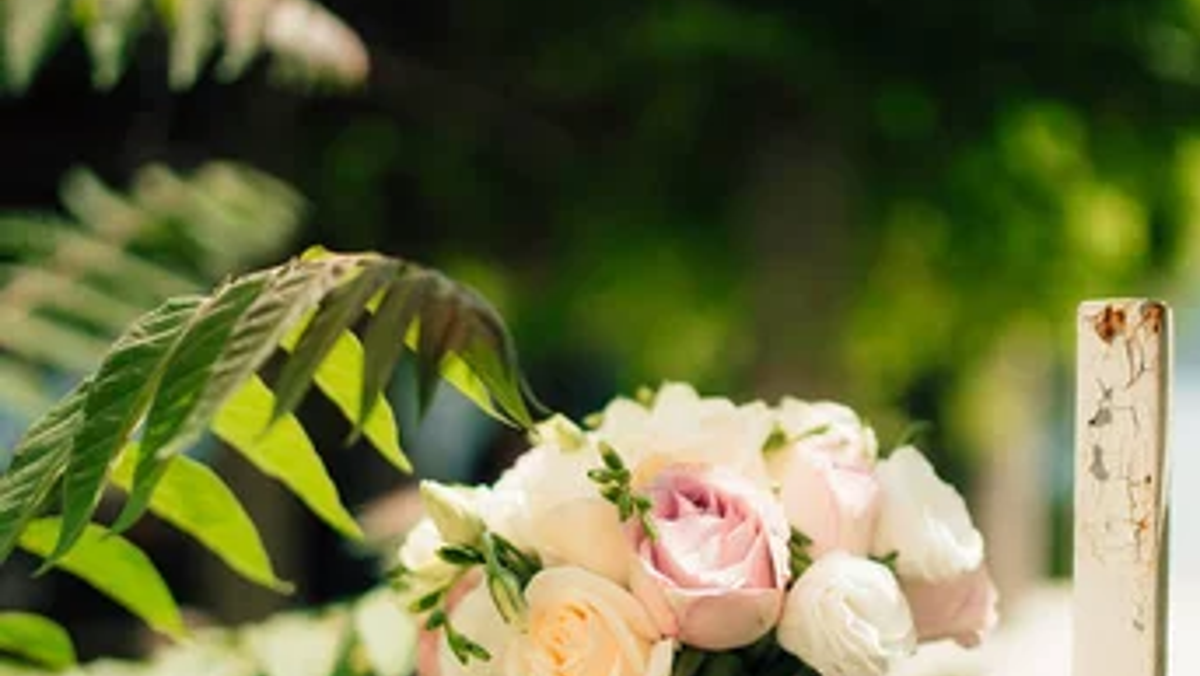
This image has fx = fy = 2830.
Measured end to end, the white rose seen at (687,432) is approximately 2.4 inches.
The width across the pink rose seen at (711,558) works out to 2.1 inches.
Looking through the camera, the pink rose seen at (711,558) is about 38.1 inches away.
